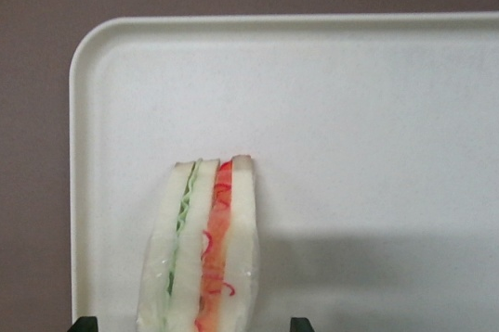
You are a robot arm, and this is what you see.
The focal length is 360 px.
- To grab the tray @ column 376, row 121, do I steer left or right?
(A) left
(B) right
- B
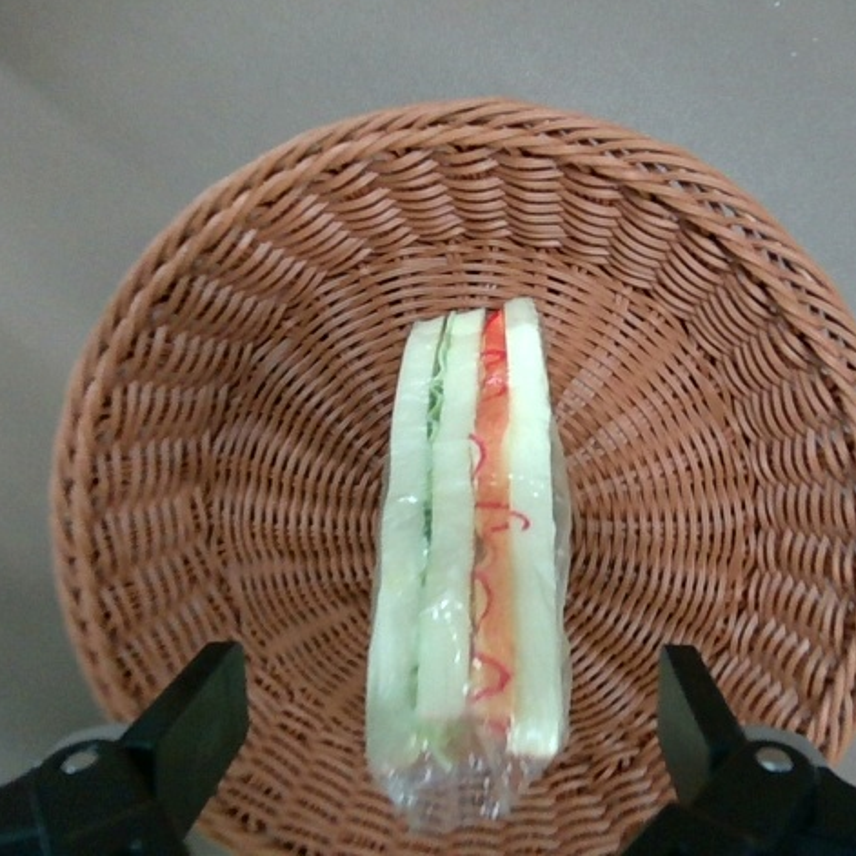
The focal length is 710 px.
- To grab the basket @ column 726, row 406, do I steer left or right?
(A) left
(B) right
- B
